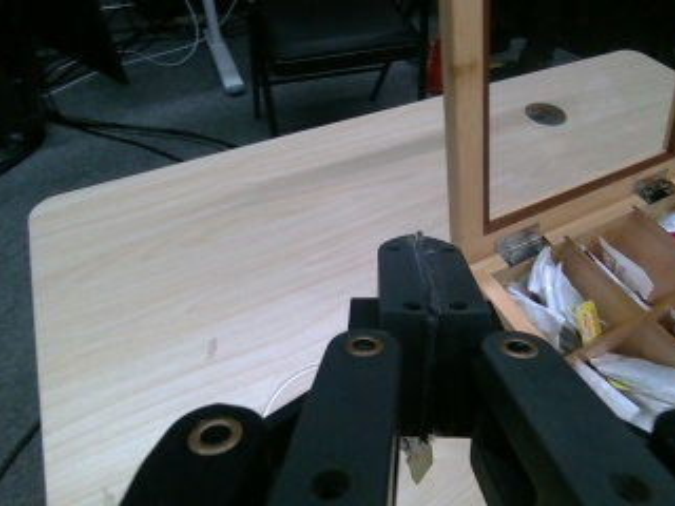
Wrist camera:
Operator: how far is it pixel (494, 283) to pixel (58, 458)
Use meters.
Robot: approx. 0.292 meters
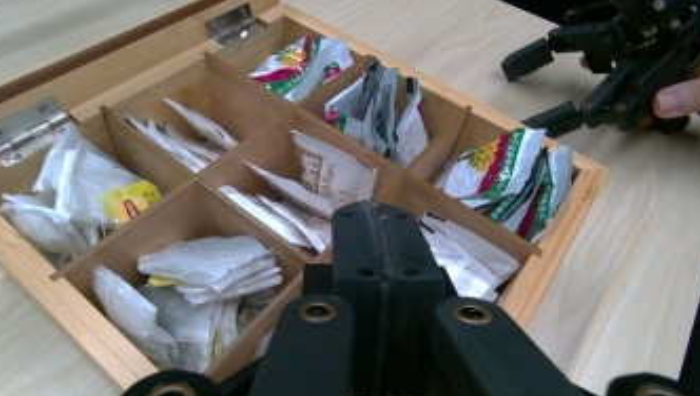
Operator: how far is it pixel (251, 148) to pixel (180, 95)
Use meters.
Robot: approx. 0.068 meters
